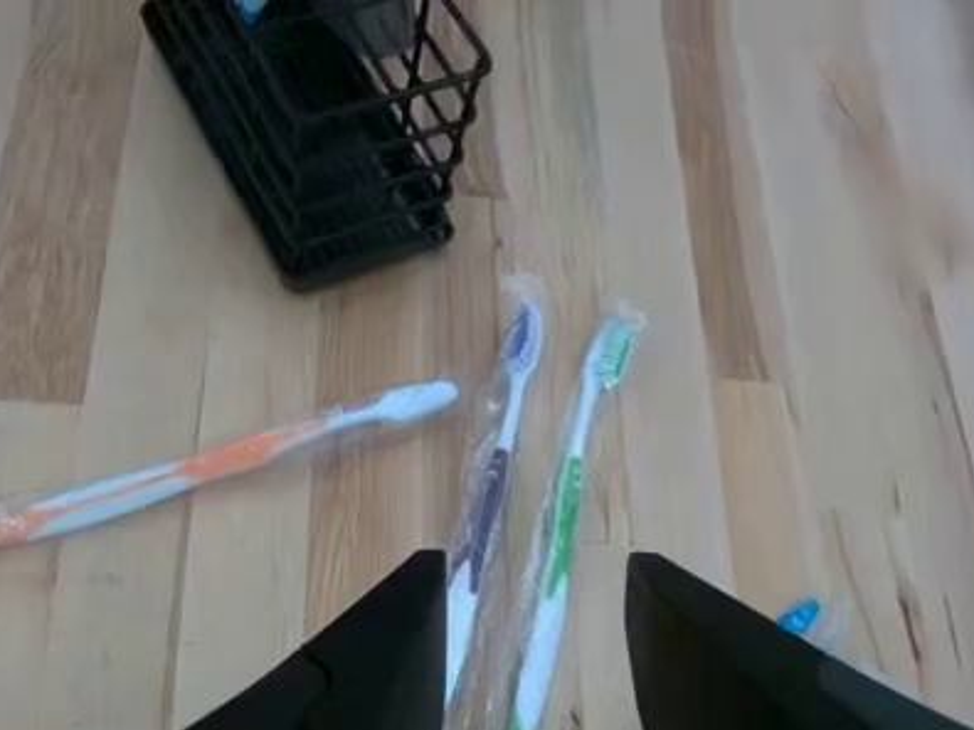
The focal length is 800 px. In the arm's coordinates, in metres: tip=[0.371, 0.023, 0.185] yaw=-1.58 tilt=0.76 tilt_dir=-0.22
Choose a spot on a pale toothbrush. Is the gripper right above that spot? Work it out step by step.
Pale toothbrush: pixel (523, 344)
Spot straight below the gripper: (383, 695)
Offset right in the picture ≈ 0.054 m
Offset up in the picture ≈ 0.144 m
Picture right, in the arm's axes = (cos(yaw), sin(yaw)) = (cos(-1.58), sin(-1.58)) = (-0.009, -1.000)
Picture up, in the arm's axes = (-sin(yaw), cos(yaw)) = (1.000, -0.009)
Move = offset right × picture right + offset up × picture up = 0.054 × (-0.009, -1.000) + 0.144 × (1.000, -0.009) = (0.144, -0.055) m
Target = tip + move = (0.371, 0.023) + (0.144, -0.055) = (0.515, -0.032) m
Length of the move = √(0.144² + (-0.055)²) = 0.154 m
Lined up (within 0.02 m)? 0.154 ≥ 0.02, so no
